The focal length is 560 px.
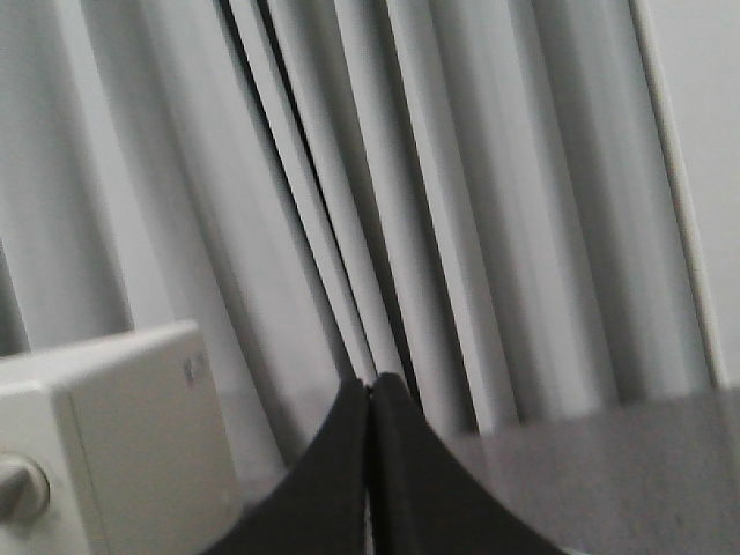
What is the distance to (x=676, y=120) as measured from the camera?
654 millimetres

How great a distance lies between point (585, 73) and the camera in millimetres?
664

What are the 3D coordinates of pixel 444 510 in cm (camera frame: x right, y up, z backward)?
(0.8, -2.9, -6.8)

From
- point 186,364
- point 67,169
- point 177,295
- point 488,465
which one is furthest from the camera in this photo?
point 67,169

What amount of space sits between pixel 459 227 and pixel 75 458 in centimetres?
47.7

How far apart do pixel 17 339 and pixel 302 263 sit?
0.372 m

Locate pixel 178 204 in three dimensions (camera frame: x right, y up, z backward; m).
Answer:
(-0.230, 0.072, -0.666)

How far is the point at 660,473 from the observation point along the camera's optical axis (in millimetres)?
487

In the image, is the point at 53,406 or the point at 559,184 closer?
the point at 53,406

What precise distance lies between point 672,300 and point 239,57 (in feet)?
1.920

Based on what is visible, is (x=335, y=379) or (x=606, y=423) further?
(x=335, y=379)

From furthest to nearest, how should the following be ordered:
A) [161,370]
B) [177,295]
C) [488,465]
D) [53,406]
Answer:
[177,295] > [488,465] > [161,370] > [53,406]

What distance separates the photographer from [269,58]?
26.38 inches

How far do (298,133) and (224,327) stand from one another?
0.247 metres

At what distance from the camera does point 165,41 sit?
69.9 centimetres

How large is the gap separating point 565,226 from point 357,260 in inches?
9.67

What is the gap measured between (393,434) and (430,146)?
0.599 m

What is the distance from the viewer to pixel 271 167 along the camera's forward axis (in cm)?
67.6

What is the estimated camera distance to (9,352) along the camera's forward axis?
70.3 cm

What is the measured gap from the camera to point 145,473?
1.081 feet

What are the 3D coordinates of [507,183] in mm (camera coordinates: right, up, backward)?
(157, 98, -674)

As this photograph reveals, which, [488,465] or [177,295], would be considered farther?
[177,295]

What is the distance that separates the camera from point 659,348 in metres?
0.668
